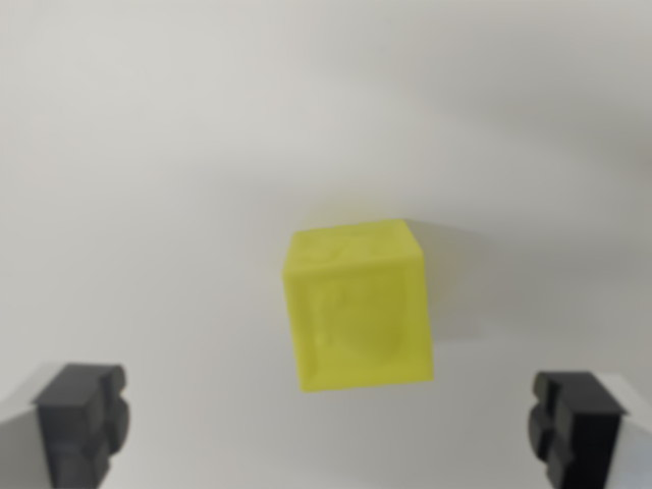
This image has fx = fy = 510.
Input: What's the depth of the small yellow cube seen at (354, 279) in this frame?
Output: Around 197 millimeters
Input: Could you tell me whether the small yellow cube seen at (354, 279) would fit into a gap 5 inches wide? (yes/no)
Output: Yes
